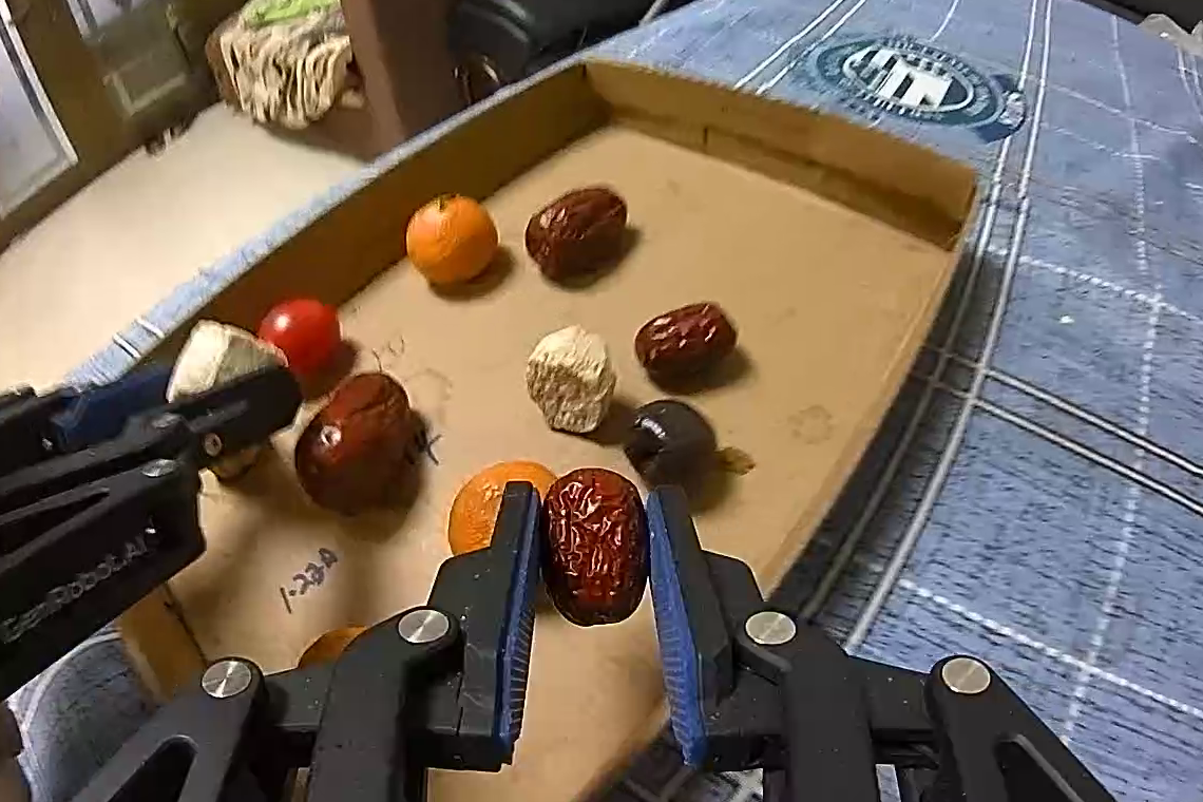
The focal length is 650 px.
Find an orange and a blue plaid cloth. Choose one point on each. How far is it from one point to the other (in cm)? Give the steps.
Orange: at (475, 508), depth ≈ 15.5 cm
Blue plaid cloth: at (1120, 570), depth ≈ 13.7 cm
Difference across the image ≈ 19.2 cm
Depth difference = 15.5 − 13.7 = 1.8 cm
Distance = √(difference across the image² + depth difference²) = √(19.2² + 1.8²) = 19.3 cm
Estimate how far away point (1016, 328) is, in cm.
20.6
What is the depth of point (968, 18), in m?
0.415
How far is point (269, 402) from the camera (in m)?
0.156
